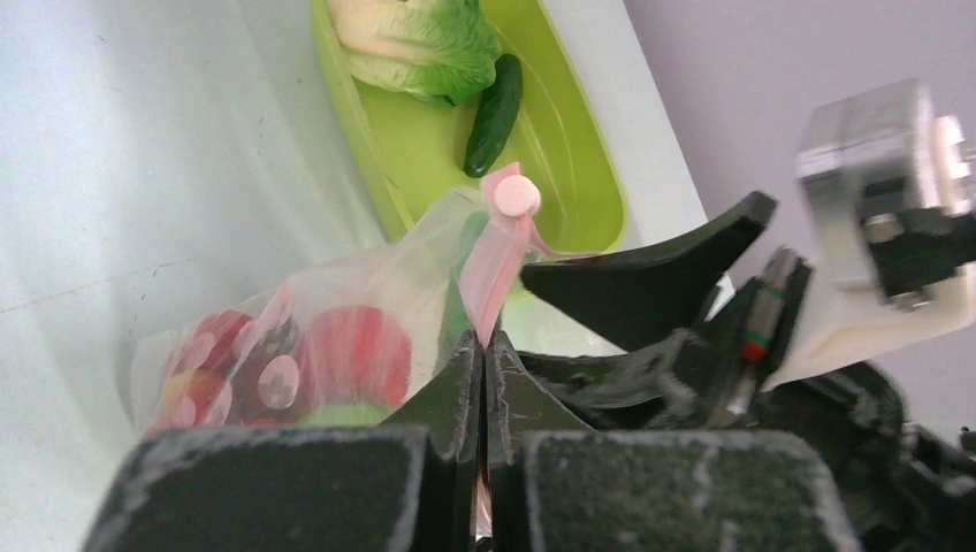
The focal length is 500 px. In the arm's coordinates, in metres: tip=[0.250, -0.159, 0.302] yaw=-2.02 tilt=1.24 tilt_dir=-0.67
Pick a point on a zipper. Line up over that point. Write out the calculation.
Zipper: at (497, 270)
Where the gripper would land: (284, 396)
Error right in the image ≈ 0.001 m
Error up in the image ≈ 0.021 m
Image right, in the arm's axes = (cos(yaw), sin(yaw)) = (cos(-2.02), sin(-2.02)) = (-0.434, -0.901)
Image up, in the arm's axes = (-sin(yaw), cos(yaw)) = (0.901, -0.434)
Move = error right · image right + error up · image up = 0.001 · (-0.434, -0.901) + 0.021 · (0.901, -0.434) = (0.018, -0.010) m
Target = tip + move = (0.250, -0.159) + (0.018, -0.010) = (0.268, -0.169) m
Distance to move = √(0.018² + (-0.010)²) = 0.021 m
Lined up before the move (within 0.02 m)? 0.021 ≥ 0.02, so no
